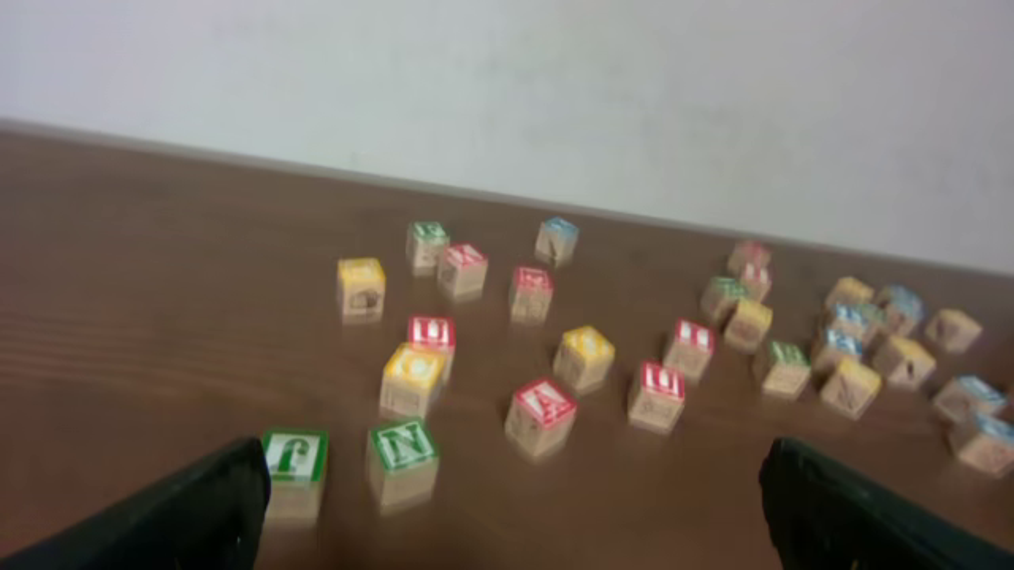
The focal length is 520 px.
Taking its longest dimension, the yellow-faced cube located at (360, 271) measures about 1.9 inches.
To grasp the yellow-faced cube located at (360, 271), the gripper must open about 1.3 inches.
Of the green-edged block located at (293, 445) and the yellow-faced cube located at (360, 271), nearest the camera position is the green-edged block.
